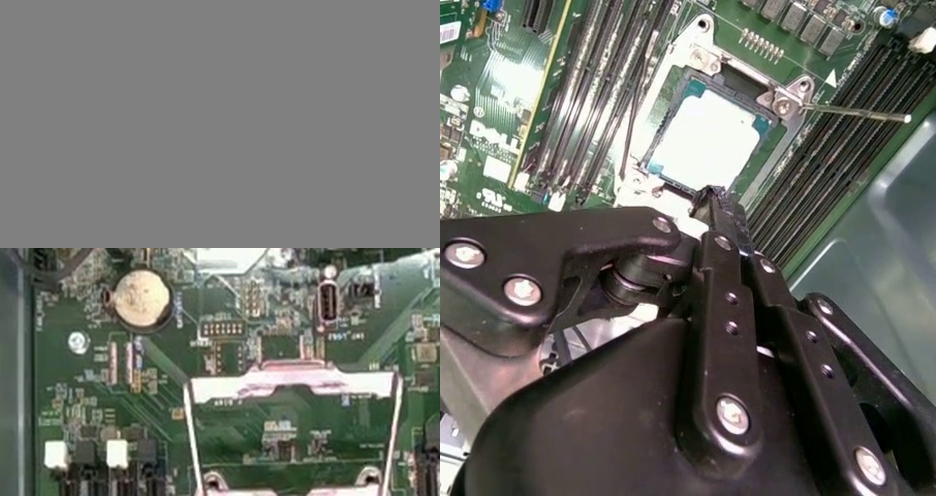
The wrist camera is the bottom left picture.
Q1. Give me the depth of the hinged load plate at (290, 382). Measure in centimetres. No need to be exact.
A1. ~23 cm

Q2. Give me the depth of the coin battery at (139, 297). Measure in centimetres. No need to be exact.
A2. ~24 cm

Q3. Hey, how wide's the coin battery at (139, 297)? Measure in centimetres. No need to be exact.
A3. ~2 cm

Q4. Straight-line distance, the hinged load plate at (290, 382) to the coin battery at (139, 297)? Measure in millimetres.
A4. ~61 mm

